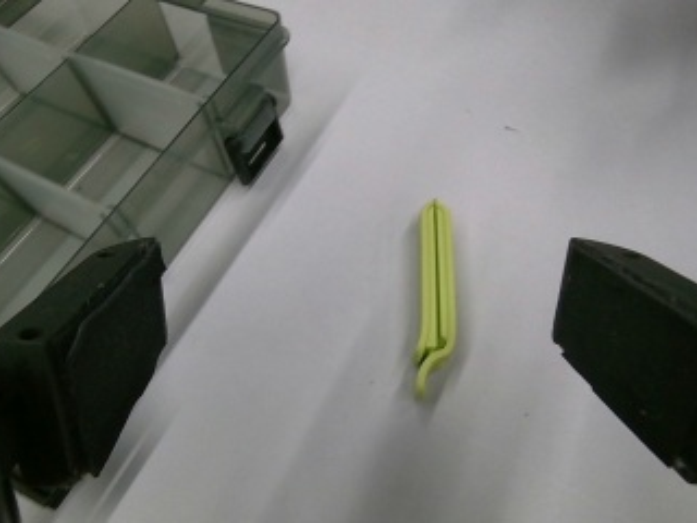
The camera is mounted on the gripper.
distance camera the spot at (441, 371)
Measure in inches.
Depth: 5.9 in.
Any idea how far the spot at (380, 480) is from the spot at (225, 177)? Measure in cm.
Around 12.0 cm, point to point.
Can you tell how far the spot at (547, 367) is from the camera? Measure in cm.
It's roughly 15.1 cm from the lens.
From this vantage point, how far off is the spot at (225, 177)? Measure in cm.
Depth: 18.1 cm.
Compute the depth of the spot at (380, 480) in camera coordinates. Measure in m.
Looks like 0.136 m.
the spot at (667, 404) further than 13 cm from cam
No
